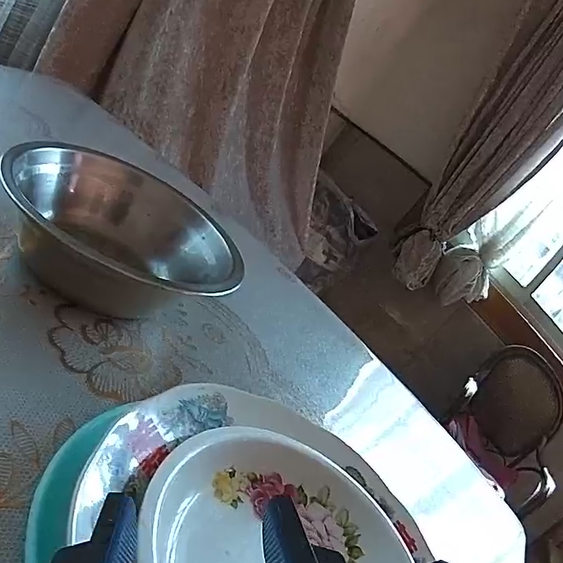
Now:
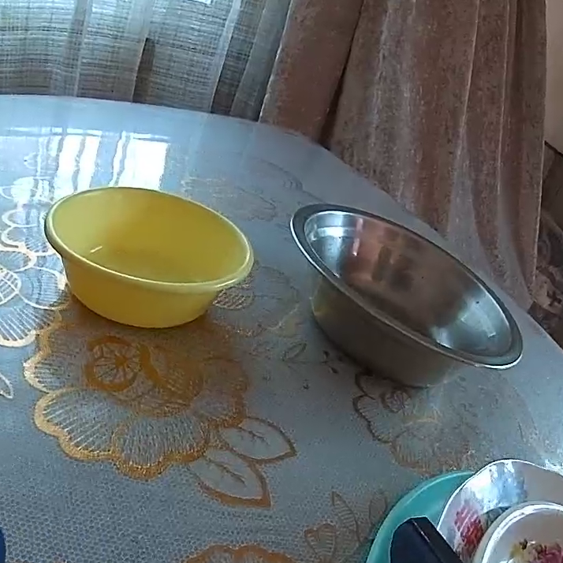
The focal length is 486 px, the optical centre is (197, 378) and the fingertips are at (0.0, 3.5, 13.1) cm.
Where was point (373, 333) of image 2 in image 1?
[69, 263]
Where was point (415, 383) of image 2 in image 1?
[123, 315]
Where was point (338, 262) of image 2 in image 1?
[53, 199]
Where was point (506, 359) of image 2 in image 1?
[224, 287]
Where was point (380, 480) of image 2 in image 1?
[68, 409]
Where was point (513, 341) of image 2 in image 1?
[234, 269]
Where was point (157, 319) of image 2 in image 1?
out of view
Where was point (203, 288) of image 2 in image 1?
out of view
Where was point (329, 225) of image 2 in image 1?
[45, 162]
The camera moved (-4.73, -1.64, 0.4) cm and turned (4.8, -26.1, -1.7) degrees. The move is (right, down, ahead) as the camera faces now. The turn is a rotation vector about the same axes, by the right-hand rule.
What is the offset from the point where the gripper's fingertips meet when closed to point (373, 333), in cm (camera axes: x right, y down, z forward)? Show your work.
Same point in image 1: (69, 263)
Lens distortion: too large to triangulate
Depth by eye ≈ 25.8 cm
Right of the camera ≈ 9.9 cm
Down from the camera ≈ -2.5 cm
From the fingertips = (right, down, depth) - fingertips = (9.9, -2.5, 25.8) - (0.0, 3.5, 13.1) = (9.9, -6.0, 12.7) cm
If I closed now, would that point be between the fingertips? no
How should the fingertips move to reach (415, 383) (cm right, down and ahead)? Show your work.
Same point in image 1: (123, 315)
Lens distortion: too large to triangulate
Depth by eye ≈ 28.3 cm
Right of the camera ≈ 13.7 cm
Down from the camera ≈ 0.3 cm
From the fingertips = (right, down, depth) - fingertips = (13.7, 0.3, 28.3) - (0.0, 3.5, 13.1) = (13.7, -3.2, 15.2) cm
If I closed now, would that point be between the fingertips? no
